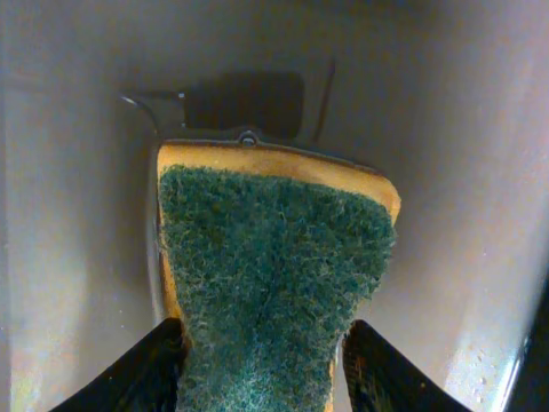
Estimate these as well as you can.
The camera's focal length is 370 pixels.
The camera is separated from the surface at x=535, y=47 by 10 cm.
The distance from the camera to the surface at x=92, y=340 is 11 cm.
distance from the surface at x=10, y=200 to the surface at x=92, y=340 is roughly 5 cm
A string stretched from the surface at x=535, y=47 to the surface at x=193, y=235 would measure 10 cm.
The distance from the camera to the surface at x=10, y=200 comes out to 9 cm.
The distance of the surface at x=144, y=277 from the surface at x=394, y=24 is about 9 cm.
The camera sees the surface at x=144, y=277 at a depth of 10 cm.
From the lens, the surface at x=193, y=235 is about 7 cm away.
